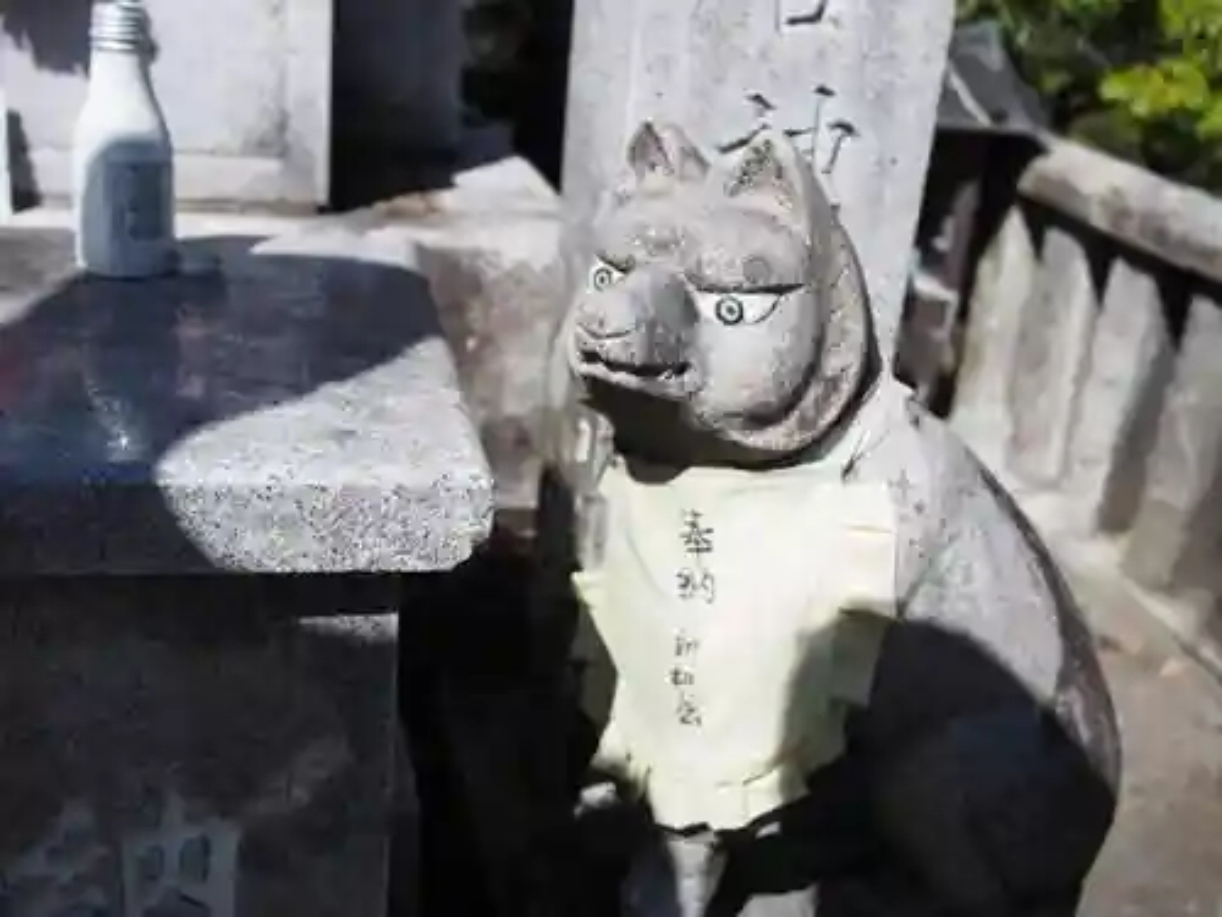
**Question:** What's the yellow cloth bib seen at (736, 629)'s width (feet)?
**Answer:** 0.6 ft.

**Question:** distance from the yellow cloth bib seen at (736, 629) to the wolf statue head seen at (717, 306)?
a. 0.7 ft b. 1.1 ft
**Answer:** a

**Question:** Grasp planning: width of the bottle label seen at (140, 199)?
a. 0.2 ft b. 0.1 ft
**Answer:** b

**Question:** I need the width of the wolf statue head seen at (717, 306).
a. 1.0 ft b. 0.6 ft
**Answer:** b

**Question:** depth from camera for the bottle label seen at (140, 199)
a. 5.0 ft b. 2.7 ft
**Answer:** a

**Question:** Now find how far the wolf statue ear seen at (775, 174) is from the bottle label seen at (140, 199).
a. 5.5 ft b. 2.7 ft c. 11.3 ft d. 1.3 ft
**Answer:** d

